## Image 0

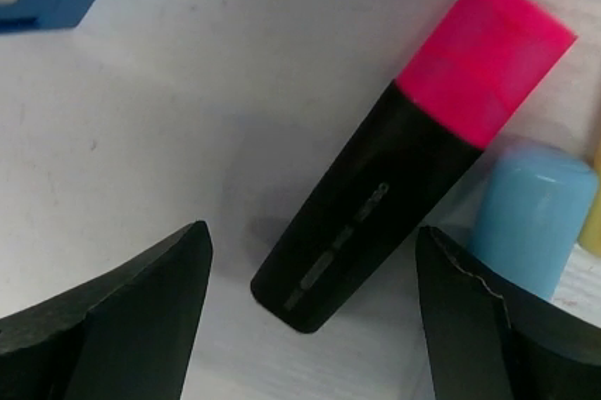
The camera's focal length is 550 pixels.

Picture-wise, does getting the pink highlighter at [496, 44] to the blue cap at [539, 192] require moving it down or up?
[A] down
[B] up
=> A
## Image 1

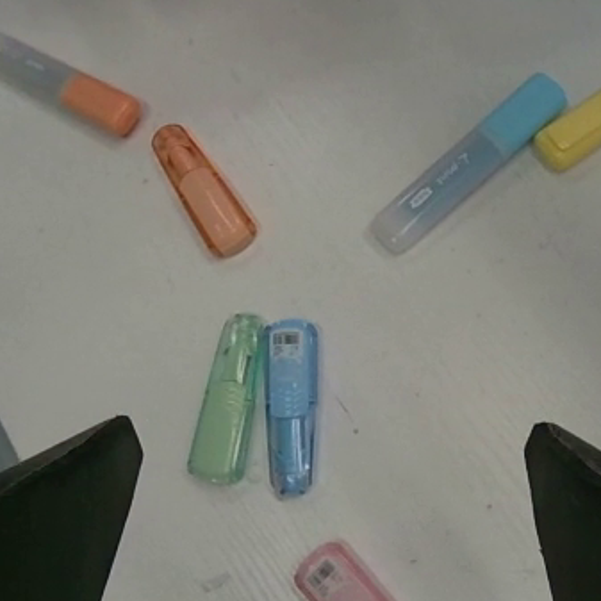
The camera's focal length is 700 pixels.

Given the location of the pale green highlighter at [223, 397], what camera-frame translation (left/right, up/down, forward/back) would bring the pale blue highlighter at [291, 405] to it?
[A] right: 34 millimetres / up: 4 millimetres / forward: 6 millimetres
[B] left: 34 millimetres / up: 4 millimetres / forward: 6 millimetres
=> B
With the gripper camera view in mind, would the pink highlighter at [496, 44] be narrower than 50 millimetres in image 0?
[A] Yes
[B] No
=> A
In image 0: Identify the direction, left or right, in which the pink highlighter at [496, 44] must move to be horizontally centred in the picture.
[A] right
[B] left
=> B
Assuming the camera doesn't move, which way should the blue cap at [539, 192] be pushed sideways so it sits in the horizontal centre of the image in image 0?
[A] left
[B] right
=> A
